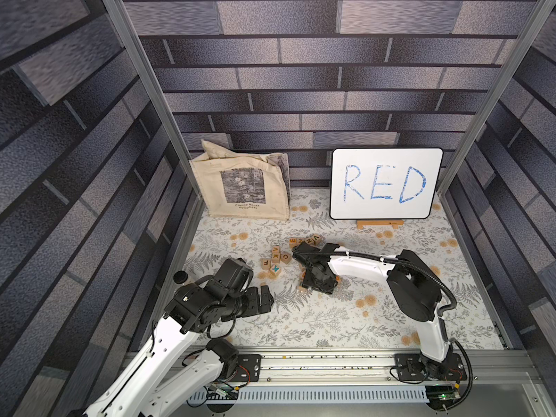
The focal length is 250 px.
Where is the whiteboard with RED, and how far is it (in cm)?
(367, 183), 98.3 cm
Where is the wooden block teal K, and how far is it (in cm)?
(275, 270), 93.2 cm
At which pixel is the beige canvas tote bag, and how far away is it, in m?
(249, 186), 1.022 m
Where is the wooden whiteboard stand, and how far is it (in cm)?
(360, 223), 106.8 cm
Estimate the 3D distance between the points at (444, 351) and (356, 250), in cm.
45.7
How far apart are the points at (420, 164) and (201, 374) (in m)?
0.951
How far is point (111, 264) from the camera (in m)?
0.709
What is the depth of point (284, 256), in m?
0.969
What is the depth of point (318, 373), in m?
0.750
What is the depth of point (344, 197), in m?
1.014
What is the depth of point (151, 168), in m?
0.893
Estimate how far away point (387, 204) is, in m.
1.020
